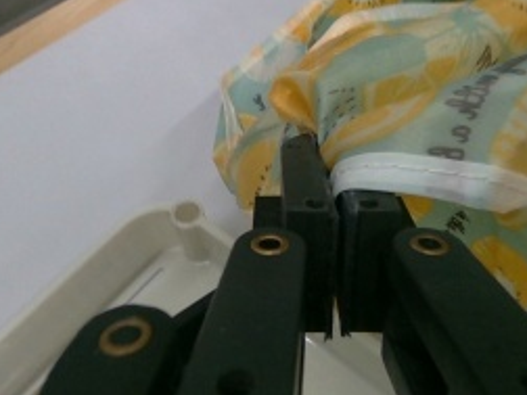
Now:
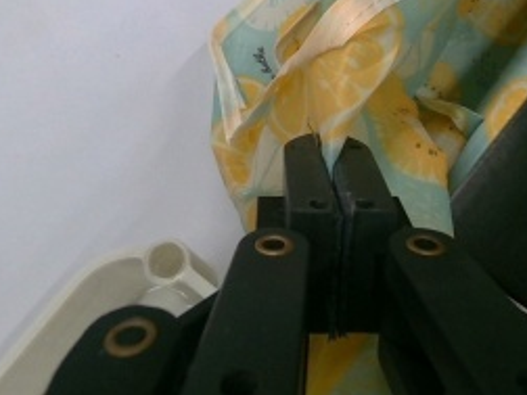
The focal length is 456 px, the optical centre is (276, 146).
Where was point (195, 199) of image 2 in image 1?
[199, 200]
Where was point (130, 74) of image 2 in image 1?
[150, 112]
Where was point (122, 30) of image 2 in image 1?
[145, 81]
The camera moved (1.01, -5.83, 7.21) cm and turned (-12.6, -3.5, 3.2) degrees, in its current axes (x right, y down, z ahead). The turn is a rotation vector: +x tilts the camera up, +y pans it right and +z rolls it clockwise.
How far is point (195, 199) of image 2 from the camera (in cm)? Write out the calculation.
Match in image 1: (199, 200)
Lens distortion: small
With the camera's turn undone = (199, 200) rotated by (12.6, 3.5, -3.2) degrees = (228, 103)
Disparity in y = 103 − 199 = -96 px
Pixels from centre = 103 − 146 = -43 px
Depth = (focal length × move down − pixels from centre × move ahead) / disparity = (456 × (-5.83) − (-43) × 7.21) / (-96) = (-2658.48 − (-310.03)) / (-96) = -2348.45 / (-96) = 24.5 cm
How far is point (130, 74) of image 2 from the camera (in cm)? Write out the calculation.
Match in image 1: (150, 112)
Lens distortion: small
With the camera's turn undone = (150, 112) rotated by (12.6, 3.5, -3.2) degrees = (171, 16)
Disparity in y = 16 − 74 = -58 px
Pixels from centre = 16 − 146 = -130 px
Depth = (focal length × move down − pixels from centre × move ahead) / disparity = (456 × (-5.83) − (-130) × 7.21) / (-58) = (-2658.48 − (-937.3)) / (-58) = -1721.18 / (-58) = 29.7 cm
